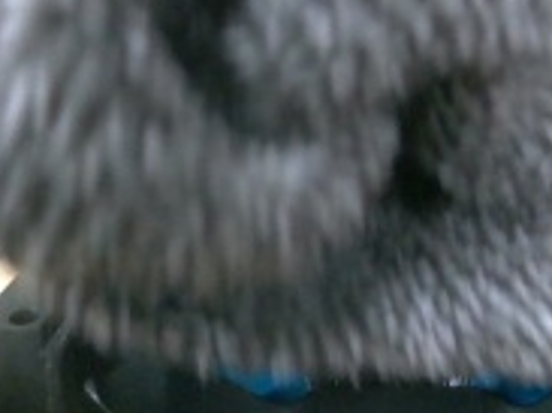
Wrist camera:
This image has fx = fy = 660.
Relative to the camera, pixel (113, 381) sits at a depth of 0.072 metres.
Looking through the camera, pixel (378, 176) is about 0.046 metres away.
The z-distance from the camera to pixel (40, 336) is 0.066 metres.
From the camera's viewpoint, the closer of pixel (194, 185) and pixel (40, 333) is pixel (194, 185).
